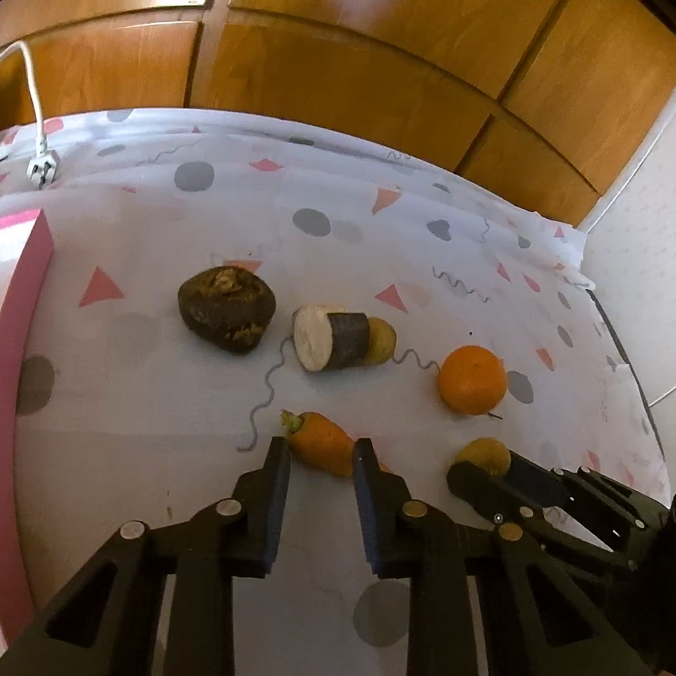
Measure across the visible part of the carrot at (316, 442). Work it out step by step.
Actual size ~ 2.2 cm
Edges: (308, 466), (325, 417)
Apparent size = sqrt((325 - 308)**2 + (466 - 417)**2) = 52 px
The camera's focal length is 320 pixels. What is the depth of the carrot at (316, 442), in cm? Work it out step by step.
Depth = focal length * actual size / apparent size = 320 * 2.2 / 52 = 13.5 cm
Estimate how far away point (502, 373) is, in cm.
16.2
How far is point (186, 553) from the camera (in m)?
0.061
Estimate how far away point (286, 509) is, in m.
0.117
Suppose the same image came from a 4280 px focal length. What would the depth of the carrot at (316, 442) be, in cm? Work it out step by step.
Depth = focal length * actual size / apparent size = 4280 * 2.2 / 52 = 181.1 cm
